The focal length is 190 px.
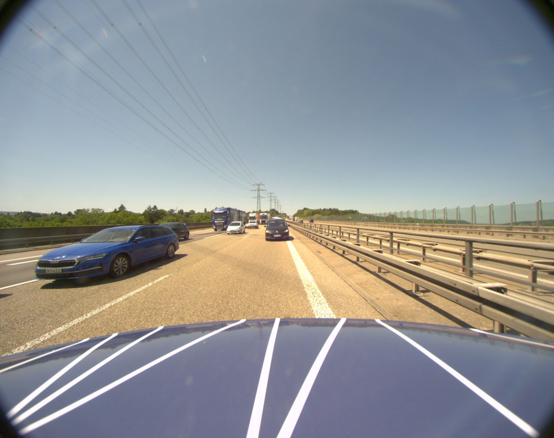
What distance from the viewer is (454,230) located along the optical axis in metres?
25.2

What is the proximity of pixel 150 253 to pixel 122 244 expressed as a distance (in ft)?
3.61

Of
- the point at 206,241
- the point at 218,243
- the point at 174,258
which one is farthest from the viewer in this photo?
the point at 206,241

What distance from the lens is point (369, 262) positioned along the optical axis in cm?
447

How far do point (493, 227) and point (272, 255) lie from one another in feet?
89.5

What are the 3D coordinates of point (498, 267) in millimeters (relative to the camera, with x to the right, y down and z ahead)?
(4535, 941, 4000)

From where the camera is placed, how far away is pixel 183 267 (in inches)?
284

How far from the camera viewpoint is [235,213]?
36890 millimetres

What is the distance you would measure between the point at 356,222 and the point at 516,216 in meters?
40.2

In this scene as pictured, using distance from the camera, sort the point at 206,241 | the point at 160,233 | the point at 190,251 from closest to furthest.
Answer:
the point at 160,233 → the point at 190,251 → the point at 206,241

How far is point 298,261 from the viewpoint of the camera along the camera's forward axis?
25.3ft

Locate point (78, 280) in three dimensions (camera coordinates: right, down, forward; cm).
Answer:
(-485, 144, 474)

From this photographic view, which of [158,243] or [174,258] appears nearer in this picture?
[158,243]

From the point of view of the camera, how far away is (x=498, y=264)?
4389 millimetres

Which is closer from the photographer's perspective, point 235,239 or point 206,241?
point 206,241

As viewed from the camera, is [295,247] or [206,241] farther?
[206,241]

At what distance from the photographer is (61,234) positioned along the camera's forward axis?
14920 millimetres

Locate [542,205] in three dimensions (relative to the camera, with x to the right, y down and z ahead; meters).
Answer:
(24.32, -1.47, 17.86)

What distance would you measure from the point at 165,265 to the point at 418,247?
9.58 meters

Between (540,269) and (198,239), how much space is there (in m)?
18.6

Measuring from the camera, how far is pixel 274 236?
44.8 feet

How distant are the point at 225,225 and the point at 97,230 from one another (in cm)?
1583

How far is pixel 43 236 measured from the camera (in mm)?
13805
